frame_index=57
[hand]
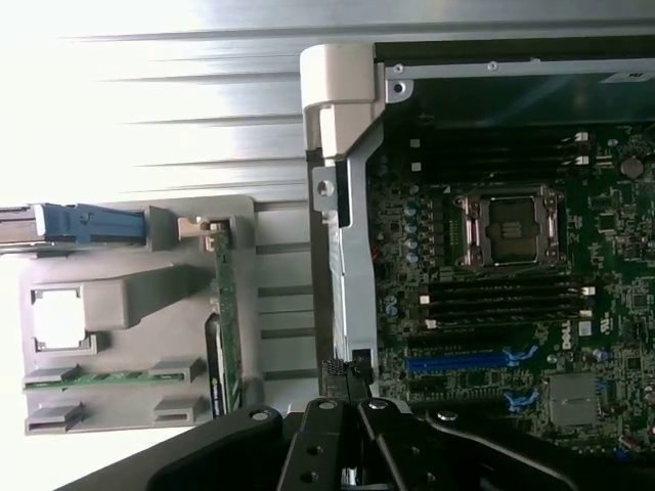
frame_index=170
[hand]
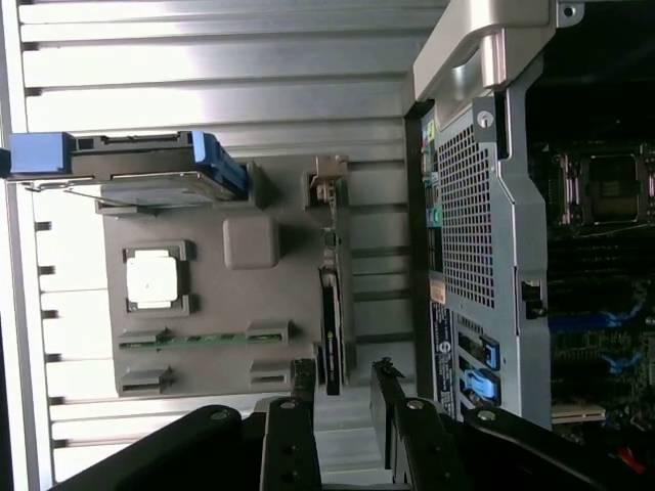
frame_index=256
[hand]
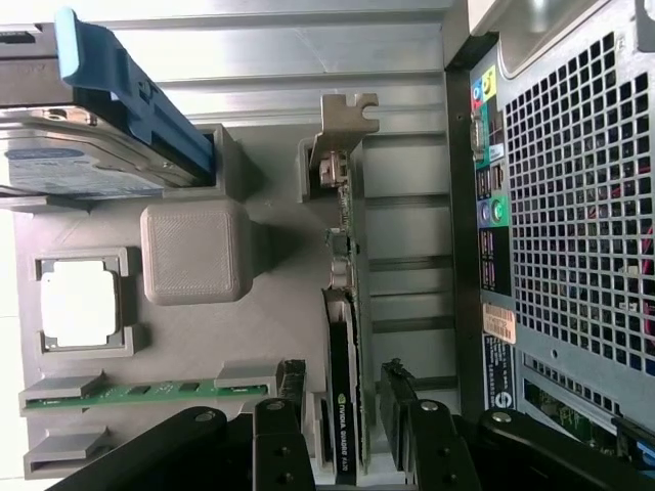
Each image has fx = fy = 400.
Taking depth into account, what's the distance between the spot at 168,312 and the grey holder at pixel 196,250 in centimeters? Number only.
15.7
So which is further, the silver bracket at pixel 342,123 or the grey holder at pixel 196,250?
silver bracket
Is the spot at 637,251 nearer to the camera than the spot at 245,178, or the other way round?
spot at 637,251
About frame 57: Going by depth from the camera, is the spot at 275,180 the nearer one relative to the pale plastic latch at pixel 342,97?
no
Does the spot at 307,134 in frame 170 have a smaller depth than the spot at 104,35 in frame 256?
no
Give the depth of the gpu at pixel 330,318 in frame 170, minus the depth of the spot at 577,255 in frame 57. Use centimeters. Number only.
-7.8
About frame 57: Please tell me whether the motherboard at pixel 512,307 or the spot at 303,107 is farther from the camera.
motherboard at pixel 512,307
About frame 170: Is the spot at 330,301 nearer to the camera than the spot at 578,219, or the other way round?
spot at 330,301
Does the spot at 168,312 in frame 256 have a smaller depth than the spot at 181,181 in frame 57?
yes
